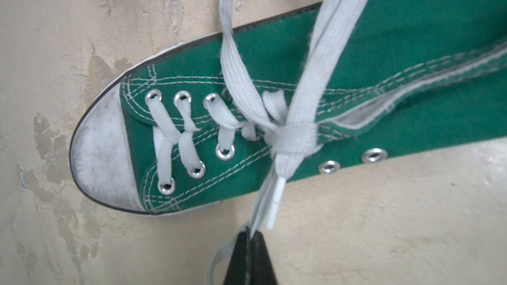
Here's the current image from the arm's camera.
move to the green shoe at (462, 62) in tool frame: Right 0.071 meters / up 0.069 meters / forward 0.012 meters
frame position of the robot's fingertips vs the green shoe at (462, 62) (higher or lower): Lower
